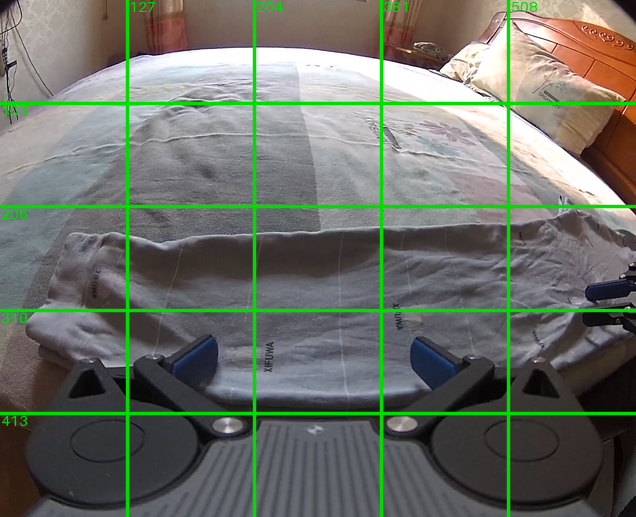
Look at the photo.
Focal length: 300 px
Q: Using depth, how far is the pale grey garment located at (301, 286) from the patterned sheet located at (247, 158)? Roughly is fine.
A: 17 cm
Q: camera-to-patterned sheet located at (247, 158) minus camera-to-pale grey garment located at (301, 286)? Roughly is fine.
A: 10 cm
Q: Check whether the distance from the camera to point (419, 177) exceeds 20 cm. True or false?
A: true
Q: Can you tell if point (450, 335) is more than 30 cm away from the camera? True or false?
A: false
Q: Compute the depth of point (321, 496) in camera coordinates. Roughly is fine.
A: 4 cm
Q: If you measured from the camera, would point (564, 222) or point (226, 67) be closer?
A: point (564, 222)
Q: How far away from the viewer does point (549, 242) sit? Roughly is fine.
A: 26 cm
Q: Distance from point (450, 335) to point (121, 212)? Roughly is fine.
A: 28 cm
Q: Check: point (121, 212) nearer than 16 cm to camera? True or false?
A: false
